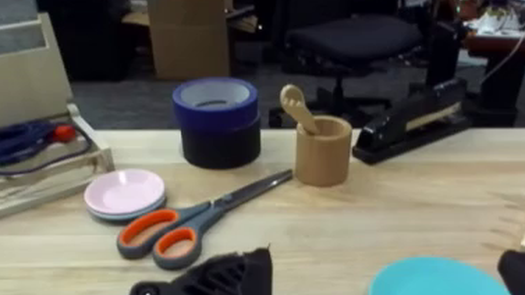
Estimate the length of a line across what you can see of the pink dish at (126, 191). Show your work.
Physical size: about 7.7 cm
Edge pixels: (85, 191), (163, 191)
Size in the image = 163 - 85 = 78 px
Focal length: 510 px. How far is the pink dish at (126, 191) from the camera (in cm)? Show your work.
Distance = focal length * physical size / size in the image = 510 * 7.7 / 78 = 50.3 cm
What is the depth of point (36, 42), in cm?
55.9
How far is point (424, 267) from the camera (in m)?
0.433
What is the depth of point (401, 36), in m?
2.210
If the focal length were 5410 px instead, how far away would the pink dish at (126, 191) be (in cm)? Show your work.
Distance = focal length * physical size / size in the image = 5410 * 7.7 / 78 = 534.1 cm
